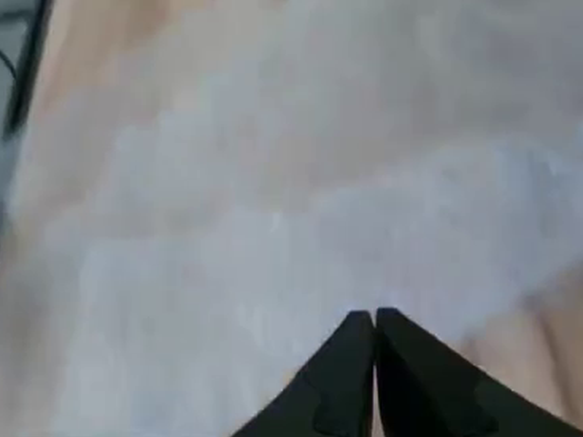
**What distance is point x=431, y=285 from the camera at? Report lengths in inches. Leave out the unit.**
9.5

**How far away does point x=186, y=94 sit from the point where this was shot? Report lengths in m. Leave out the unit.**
0.346

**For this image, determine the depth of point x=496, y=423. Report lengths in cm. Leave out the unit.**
5.7

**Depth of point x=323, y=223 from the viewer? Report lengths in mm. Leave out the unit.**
272

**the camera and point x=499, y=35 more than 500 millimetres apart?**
no

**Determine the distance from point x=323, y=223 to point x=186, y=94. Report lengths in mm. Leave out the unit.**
140

